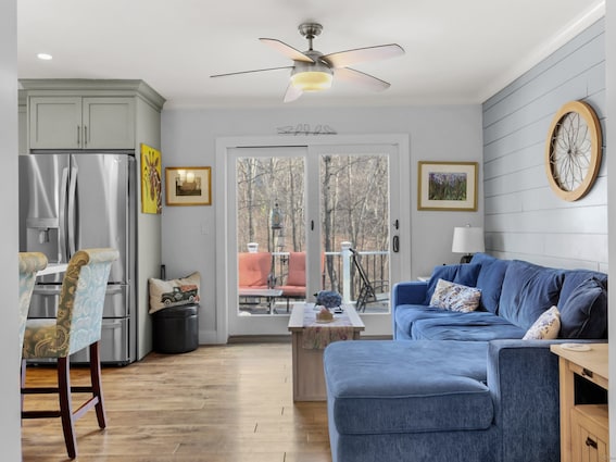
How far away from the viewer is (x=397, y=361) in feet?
8.48

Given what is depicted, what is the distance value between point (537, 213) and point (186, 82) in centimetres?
318

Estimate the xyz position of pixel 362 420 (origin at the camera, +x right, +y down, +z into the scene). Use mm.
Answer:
(222, 770, 2111)

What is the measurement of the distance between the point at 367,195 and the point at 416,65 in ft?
5.02

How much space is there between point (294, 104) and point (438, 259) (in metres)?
2.17

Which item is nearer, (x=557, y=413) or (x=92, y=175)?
(x=557, y=413)

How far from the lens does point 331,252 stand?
5404 mm

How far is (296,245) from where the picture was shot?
17.8 ft

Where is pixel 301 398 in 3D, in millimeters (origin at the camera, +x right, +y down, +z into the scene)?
(-43, 1104, 3422)

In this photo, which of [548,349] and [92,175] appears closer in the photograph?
[548,349]

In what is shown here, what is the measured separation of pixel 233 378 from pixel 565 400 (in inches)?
102

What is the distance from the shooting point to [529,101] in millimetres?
4089

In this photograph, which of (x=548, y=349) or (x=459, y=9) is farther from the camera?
(x=459, y=9)

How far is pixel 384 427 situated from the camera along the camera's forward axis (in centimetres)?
211

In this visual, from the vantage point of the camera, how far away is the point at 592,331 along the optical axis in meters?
2.49

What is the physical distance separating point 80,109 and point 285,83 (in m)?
1.85

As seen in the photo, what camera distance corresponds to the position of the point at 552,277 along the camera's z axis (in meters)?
3.16

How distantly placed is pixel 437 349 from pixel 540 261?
1.56 m

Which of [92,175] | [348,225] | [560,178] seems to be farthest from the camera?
[348,225]

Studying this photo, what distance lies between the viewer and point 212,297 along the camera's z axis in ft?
17.6

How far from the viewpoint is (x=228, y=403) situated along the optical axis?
3.43 m

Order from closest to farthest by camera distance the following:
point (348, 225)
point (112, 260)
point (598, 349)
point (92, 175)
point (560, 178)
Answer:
point (598, 349)
point (112, 260)
point (560, 178)
point (92, 175)
point (348, 225)

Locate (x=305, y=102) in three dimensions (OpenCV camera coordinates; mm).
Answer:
(-21, -1308, 5293)
